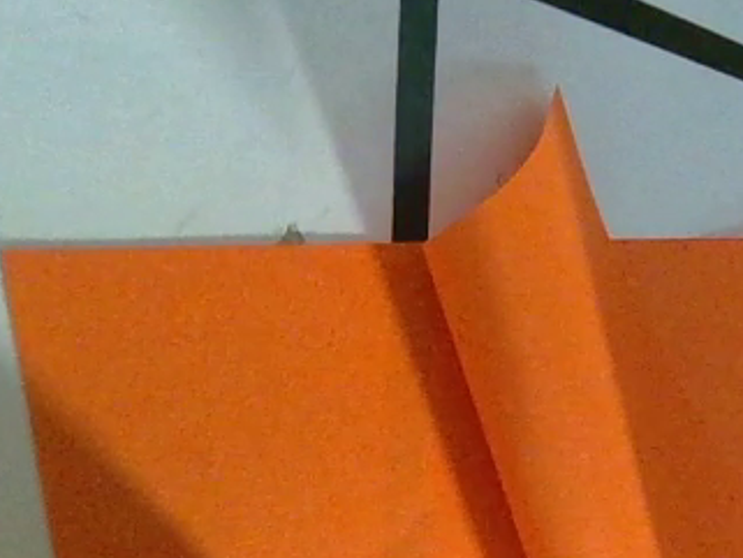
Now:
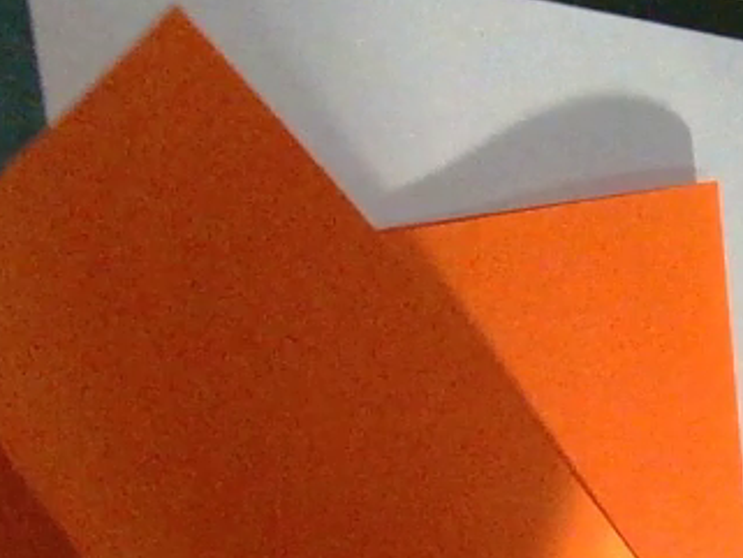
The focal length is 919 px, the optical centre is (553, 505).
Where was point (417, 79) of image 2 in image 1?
[640, 127]
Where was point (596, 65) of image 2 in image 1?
out of view
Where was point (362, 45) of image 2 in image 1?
[611, 98]
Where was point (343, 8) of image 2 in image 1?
[604, 71]
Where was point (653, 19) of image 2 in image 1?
out of view
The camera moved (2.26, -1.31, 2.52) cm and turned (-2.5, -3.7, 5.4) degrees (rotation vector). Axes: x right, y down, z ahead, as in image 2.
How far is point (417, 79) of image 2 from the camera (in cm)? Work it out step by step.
Same point in image 1: (640, 127)
Lens distortion: small
Corrected for the turn = (640, 127) rotated by (2.5, 3.7, -5.4) degrees = (664, 67)
Disparity in x = 664 − 417 = 247 px
Pixels from centre = 664 − 553 = 111 px
Depth = (focal length × move right − pixels from centre × move ahead) / disparity = (919 × 2.26 − 111 × 2.52) / 247 = (2076.94 − 279.72) / 247 = 1797.22 / 247 = 7.3 cm
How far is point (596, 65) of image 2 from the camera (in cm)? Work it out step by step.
Same point in image 1: out of view, so can't triangulate
Depth ≈ 8.3 cm
